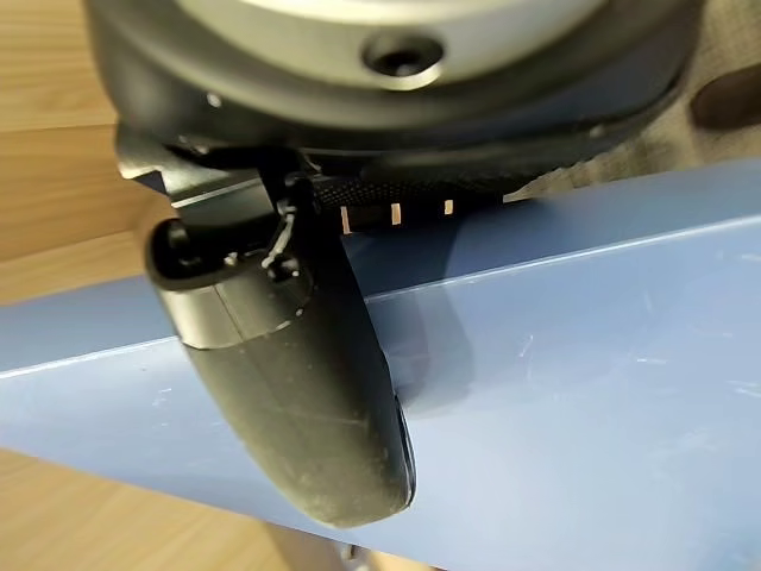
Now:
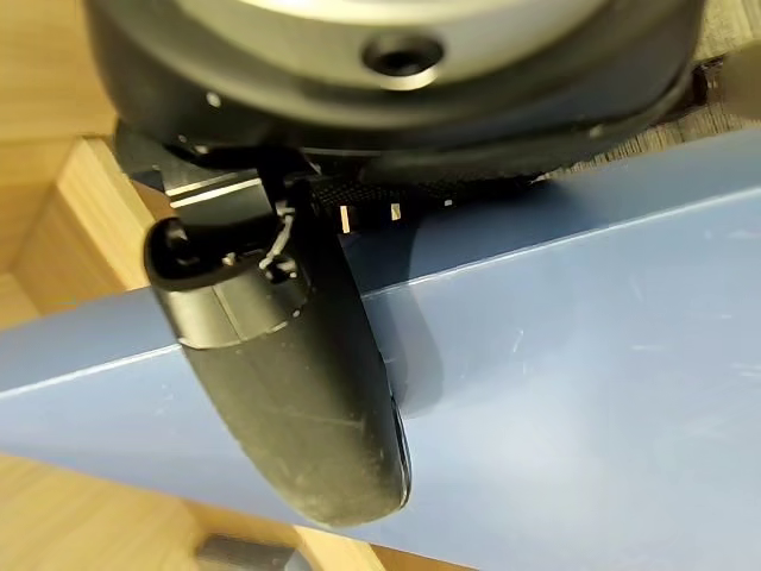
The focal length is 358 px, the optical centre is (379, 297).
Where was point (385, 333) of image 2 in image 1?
moved
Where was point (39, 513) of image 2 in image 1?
hidden
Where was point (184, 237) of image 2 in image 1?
on the gripper
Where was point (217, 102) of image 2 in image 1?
on the gripper
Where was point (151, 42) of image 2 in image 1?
on the gripper
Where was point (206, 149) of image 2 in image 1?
on the gripper
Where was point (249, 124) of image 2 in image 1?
on the gripper
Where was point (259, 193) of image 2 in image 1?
on the gripper
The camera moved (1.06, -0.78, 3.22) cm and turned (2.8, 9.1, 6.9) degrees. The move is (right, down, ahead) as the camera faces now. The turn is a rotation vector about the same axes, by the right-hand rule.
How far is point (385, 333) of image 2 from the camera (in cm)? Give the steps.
Match in image 1: it moved, so can't triangulate
Estimated depth ~ 10.3 cm
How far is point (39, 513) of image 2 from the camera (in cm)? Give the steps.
Match in image 1: hidden, so can't triangulate
Estimated depth ~ 43.2 cm
